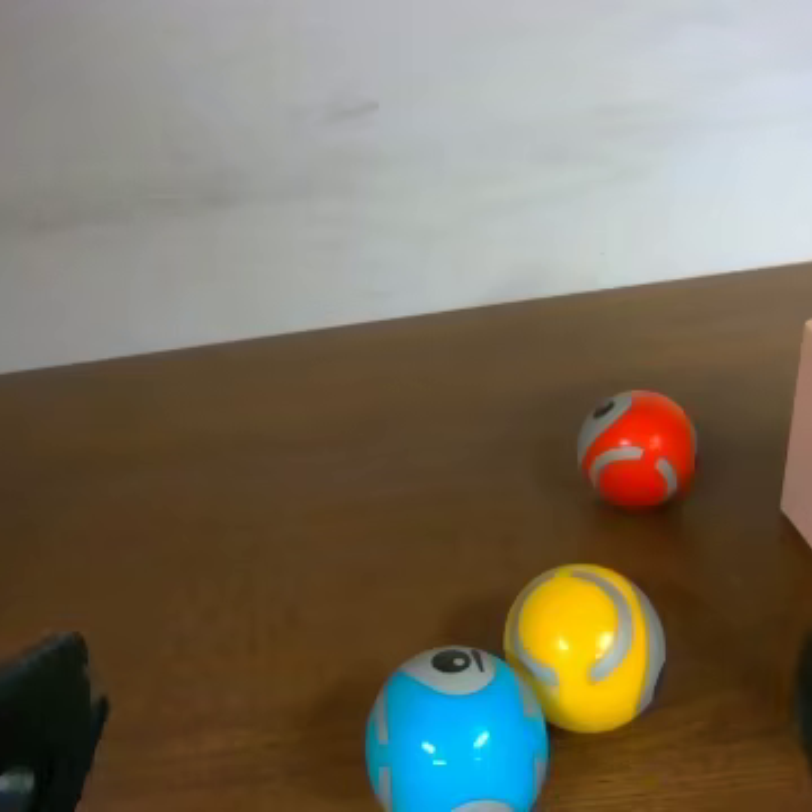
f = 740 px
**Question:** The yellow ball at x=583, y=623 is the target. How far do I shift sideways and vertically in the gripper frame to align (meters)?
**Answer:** Shift 0.044 meters right and 0.103 meters down.

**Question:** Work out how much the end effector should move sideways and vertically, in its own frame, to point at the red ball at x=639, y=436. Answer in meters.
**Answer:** It's 0.088 meters right and 0.093 meters down.

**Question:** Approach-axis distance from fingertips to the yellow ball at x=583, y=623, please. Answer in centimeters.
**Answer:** I'd say 12.0 centimeters.

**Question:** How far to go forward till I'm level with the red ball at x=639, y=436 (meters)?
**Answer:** 0.236 meters or so.

